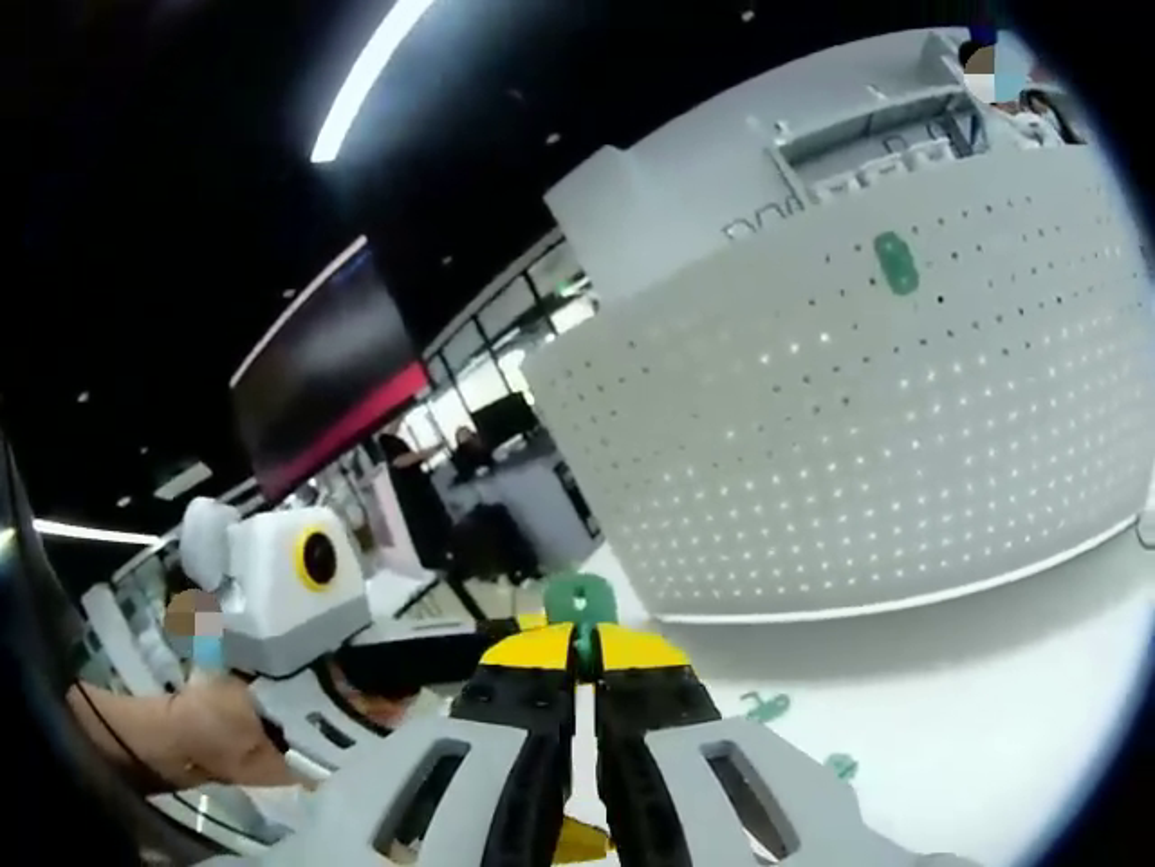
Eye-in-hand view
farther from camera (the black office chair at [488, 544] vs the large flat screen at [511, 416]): The large flat screen
